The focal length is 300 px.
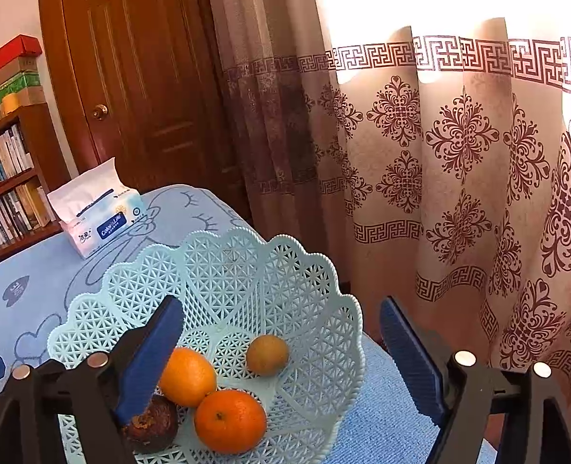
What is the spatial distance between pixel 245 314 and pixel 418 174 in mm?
517

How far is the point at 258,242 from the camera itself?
22.8 centimetres

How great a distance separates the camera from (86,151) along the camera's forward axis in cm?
109.5

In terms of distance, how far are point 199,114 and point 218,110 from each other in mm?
87

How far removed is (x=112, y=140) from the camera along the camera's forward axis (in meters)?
1.12

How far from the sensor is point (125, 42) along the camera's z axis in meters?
0.94

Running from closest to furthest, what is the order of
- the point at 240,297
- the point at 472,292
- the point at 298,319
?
the point at 298,319 < the point at 240,297 < the point at 472,292

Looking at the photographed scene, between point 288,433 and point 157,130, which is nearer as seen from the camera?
point 288,433

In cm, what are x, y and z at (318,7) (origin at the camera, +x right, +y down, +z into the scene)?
(8.0, -52.2, 54.4)

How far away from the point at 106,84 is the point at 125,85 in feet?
0.31

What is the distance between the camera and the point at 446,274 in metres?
0.48

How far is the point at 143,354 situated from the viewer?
79 millimetres

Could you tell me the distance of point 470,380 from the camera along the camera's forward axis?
0.06 metres

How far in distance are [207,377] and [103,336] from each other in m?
0.11

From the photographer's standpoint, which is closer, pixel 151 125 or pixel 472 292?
pixel 472 292

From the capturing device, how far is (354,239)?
0.71 metres

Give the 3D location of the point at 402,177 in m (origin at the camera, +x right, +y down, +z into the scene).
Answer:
(0.257, -0.118, 0.604)

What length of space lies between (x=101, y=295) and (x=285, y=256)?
15.6cm

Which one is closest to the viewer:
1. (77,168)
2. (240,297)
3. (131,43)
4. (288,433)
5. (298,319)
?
(288,433)

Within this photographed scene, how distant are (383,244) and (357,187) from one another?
0.16m

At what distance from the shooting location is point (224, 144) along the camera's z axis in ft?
4.22

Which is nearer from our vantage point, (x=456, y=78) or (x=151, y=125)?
(x=456, y=78)

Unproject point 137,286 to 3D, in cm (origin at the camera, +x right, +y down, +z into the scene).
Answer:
(-12.6, 4.7, 22.7)
